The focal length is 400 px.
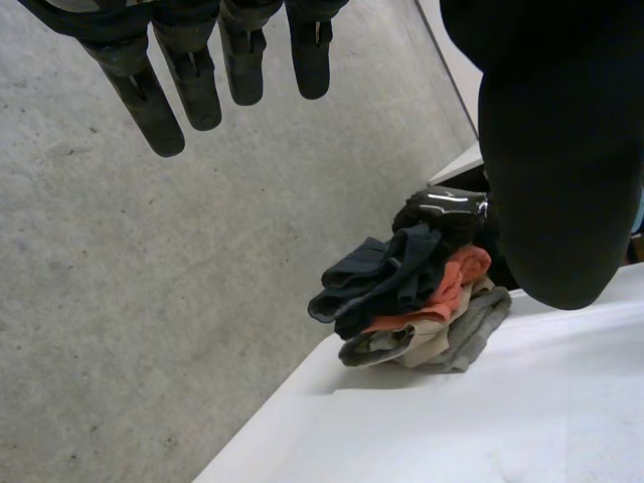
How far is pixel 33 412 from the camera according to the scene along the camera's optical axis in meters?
0.51

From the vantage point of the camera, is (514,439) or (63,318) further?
(63,318)

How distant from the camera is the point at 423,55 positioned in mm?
2214

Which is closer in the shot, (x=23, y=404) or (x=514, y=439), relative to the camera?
(x=514, y=439)

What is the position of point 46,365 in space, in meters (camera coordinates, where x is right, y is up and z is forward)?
(-0.380, -0.167, 0.539)

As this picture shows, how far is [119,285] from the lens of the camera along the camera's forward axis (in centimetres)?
64.2

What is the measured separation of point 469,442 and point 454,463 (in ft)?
0.10

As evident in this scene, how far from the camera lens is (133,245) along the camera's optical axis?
0.68 metres

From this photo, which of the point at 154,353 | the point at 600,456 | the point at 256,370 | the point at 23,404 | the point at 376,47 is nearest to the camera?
the point at 600,456

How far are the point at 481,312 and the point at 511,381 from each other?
0.14 metres

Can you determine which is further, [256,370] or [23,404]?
[256,370]

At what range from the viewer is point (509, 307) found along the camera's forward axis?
0.63 meters

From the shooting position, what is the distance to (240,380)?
758mm

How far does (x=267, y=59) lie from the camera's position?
3.704ft

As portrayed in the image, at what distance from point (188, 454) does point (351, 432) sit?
0.959 ft

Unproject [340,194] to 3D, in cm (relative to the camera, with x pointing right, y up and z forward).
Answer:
(5.3, 15.2, 120.1)

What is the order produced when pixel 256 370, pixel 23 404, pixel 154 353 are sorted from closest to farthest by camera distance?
pixel 23 404, pixel 154 353, pixel 256 370

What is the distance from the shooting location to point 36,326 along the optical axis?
54.3cm

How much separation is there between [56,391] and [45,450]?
7.1cm

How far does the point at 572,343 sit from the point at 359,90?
124.7 centimetres

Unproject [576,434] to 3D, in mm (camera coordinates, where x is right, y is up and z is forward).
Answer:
(239, -179, 369)

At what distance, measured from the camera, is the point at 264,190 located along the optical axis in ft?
3.15

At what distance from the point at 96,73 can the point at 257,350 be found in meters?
0.61
